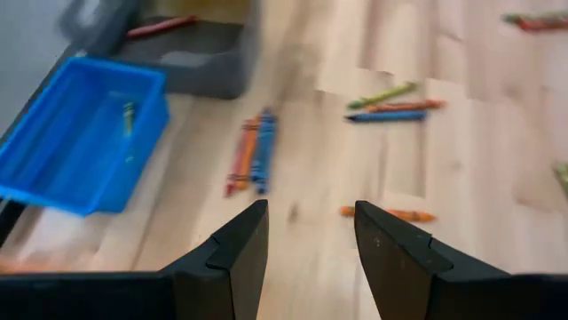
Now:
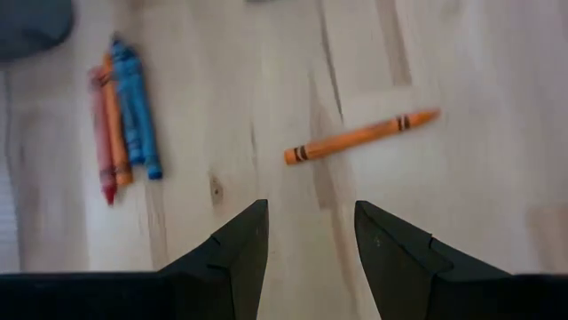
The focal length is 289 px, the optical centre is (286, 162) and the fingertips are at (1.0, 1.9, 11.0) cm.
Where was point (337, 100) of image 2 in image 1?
[380, 189]
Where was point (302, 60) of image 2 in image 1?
[366, 161]
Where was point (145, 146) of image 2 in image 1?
[263, 172]
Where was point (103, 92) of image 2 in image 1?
[248, 133]
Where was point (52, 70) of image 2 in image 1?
[221, 111]
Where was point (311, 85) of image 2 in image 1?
[367, 176]
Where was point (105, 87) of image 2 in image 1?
[250, 131]
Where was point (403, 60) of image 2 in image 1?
[422, 184]
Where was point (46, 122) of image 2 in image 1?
[206, 136]
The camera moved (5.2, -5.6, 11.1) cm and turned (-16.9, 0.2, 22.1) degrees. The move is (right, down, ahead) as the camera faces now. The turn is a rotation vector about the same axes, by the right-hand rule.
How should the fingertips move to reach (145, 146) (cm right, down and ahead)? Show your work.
Match in image 1: (263, 172)
Lens distortion: small
Corrected for the turn = (263, 172) rotated by (16.9, -0.2, -22.1) degrees = (250, 96)
Shift in x = 250 - 145 = 105 px
Pixels from centre = 250 - 286 = -36 px
Depth = (focal length × move right - pixels from centre × move ahead) / shift = (289 × 5.2 - (-36) × 11.1) / 105 = (1502.8 - (-399.6)) / 105 = 1902.4 / 105 = 18.1 cm
Right of the camera = (x - centre x) × depth / focal length = (145 - 286) × 18.1 / 289 = -8.8 cm
Down from the camera = (y - centre y) × depth / focal length = (146 - 162) × 18.1 / 289 = -1.0 cm
From the fingertips = (right, down, depth) - fingertips = (-8.8, -1.0, 18.1) - (1.0, 1.9, 11.0) = (-9.8, -2.9, 7.1) cm
Between the fingers? no
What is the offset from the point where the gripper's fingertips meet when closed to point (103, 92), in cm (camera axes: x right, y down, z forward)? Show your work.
Match in image 1: (248, 133)
Lens distortion: small
Corrected for the turn = (248, 133) rotated by (16.9, -0.2, -22.1) degrees = (219, 62)
Shift in x = 219 - 103 = 116 px
Pixels from centre = 219 - 286 = -67 px
Depth = (focal length × move right - pixels from centre × move ahead) / shift = (289 × 5.2 - (-67) × 11.1) / 116 = (1502.8 - (-743.7)) / 116 = 2246.5 / 116 = 19.4 cm
Right of the camera ≈ -12.5 cm
Down from the camera ≈ -4.8 cm
From the fingertips = (right, down, depth) - fingertips = (-12.5, -4.8, 19.4) - (1.0, 1.9, 11.0) = (-13.5, -6.7, 8.4) cm
Between the fingers? no
